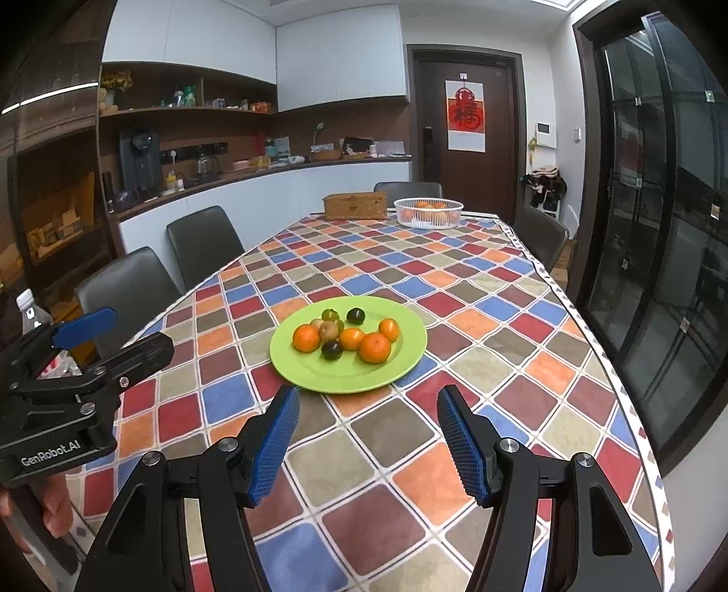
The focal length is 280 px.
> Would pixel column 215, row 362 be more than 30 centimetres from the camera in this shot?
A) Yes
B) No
A) Yes
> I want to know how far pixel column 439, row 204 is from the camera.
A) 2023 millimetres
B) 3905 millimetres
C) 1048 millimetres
C) 1048 millimetres
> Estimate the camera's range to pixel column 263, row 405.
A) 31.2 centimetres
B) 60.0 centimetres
A) 31.2 centimetres
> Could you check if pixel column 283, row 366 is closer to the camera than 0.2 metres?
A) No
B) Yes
A) No
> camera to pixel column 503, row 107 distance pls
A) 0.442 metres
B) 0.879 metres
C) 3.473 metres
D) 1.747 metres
D) 1.747 metres
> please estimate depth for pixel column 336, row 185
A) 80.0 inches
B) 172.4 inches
A) 80.0 inches
